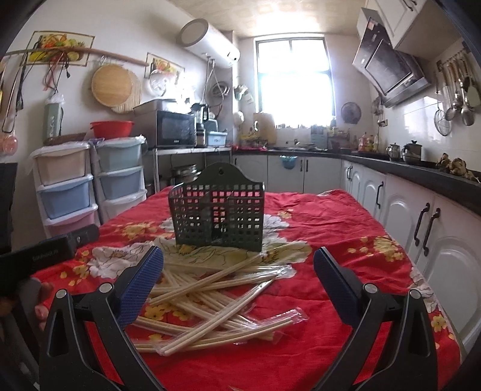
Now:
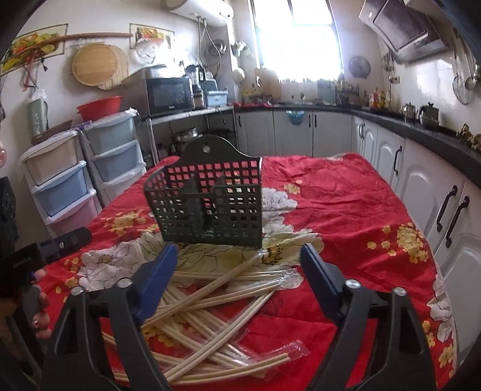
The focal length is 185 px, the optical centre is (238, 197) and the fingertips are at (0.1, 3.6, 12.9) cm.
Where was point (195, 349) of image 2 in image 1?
[207, 319]
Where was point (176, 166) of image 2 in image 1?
[194, 184]
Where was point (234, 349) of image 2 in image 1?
[243, 318]
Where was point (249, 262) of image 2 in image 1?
[252, 259]
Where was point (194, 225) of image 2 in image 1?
[206, 230]
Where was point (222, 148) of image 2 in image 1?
[233, 173]
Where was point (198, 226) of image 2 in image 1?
[208, 233]
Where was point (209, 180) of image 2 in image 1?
[220, 198]
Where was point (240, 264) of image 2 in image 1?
[245, 260]
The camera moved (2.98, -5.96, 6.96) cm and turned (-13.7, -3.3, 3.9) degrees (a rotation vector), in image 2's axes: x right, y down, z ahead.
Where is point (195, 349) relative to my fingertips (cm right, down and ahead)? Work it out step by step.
Same point in image 1: (207, 319)
Lens distortion: too large to triangulate
Depth by eye ≈ 13.6 cm
Right of the camera ≈ -4.4 cm
Down from the camera ≈ 15.4 cm
Offset = (right, down, depth) - fingertips = (-4.4, 15.4, 13.6) - (0.1, 3.6, 12.9) = (-4.5, 11.8, 0.7) cm
Would the fingertips close on that exact spot? no
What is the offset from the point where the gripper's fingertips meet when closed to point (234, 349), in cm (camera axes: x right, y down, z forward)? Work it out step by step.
Same point in image 1: (243, 318)
Lens distortion: too large to triangulate
Depth by eye ≈ 14.0 cm
Right of the camera ≈ -0.4 cm
Down from the camera ≈ 15.3 cm
Offset = (right, down, depth) - fingertips = (-0.4, 15.3, 14.0) - (0.1, 3.6, 12.9) = (-0.5, 11.7, 1.1) cm
Would the fingertips close on that exact spot? no
